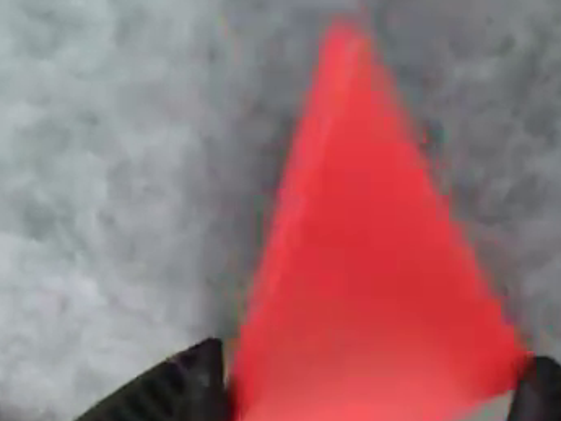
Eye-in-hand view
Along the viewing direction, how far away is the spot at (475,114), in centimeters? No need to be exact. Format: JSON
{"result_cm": 11}

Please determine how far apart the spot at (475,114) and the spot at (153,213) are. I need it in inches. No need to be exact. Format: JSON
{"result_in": 2}

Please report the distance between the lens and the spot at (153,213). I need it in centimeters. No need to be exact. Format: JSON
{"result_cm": 11}

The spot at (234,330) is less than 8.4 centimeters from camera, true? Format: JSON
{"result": false}

